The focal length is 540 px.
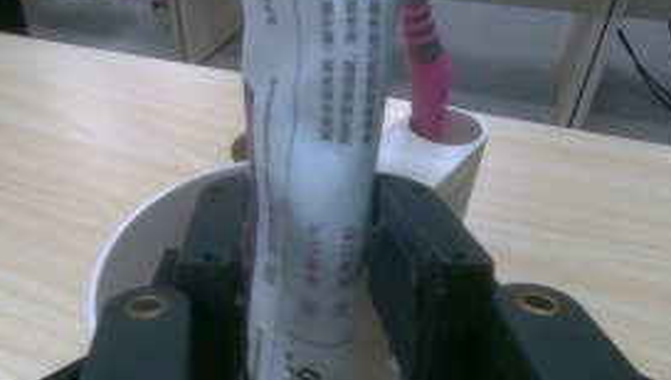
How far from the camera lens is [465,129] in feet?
0.47

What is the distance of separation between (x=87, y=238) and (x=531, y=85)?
171.0 cm

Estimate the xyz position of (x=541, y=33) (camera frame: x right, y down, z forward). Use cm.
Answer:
(74.5, -57.7, 207.2)

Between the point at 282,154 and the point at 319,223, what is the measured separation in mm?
11

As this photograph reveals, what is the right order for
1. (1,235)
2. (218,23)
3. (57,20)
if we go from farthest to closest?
(57,20)
(218,23)
(1,235)

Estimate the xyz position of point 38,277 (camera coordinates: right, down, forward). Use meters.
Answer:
(-0.132, 0.039, 0.223)

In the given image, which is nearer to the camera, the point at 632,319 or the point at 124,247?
the point at 124,247

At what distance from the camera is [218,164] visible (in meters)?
0.30

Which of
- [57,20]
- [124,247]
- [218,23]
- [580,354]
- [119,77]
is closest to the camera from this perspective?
[580,354]

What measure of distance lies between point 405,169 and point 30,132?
0.28 metres

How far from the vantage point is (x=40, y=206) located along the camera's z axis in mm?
261

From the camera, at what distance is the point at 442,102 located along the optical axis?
13.9 cm

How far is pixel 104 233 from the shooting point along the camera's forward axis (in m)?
0.25

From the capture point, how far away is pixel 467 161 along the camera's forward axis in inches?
5.50

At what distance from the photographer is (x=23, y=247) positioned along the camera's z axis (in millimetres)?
237

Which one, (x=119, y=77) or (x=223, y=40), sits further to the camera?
(x=223, y=40)

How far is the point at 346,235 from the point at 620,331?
0.584ft

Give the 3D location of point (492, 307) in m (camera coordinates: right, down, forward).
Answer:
(0.019, 0.014, 0.069)

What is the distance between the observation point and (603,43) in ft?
4.52

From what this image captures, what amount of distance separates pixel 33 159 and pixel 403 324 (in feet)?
0.95

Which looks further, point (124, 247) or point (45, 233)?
point (45, 233)

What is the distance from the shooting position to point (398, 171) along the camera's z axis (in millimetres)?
130

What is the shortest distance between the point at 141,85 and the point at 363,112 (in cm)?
33.8
